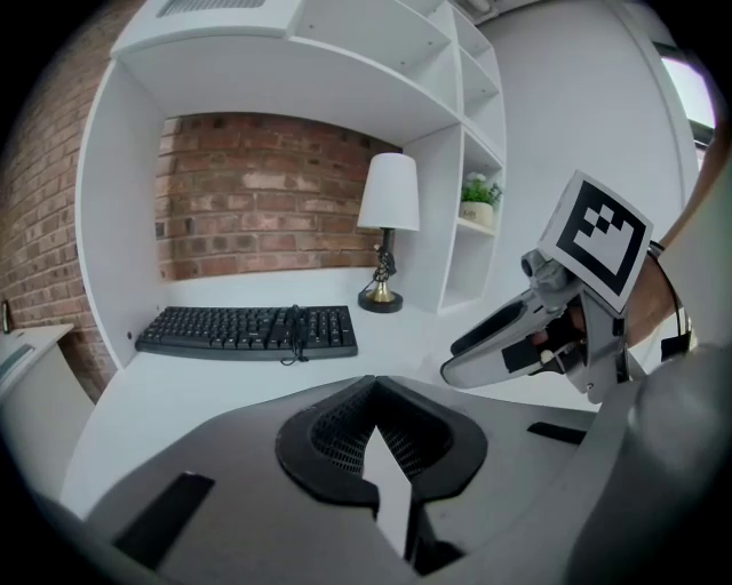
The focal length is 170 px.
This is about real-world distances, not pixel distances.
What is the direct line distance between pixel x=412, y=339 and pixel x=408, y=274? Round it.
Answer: approx. 25cm
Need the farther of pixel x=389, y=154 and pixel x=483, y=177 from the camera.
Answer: pixel x=483, y=177
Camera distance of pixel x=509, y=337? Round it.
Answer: approx. 10cm
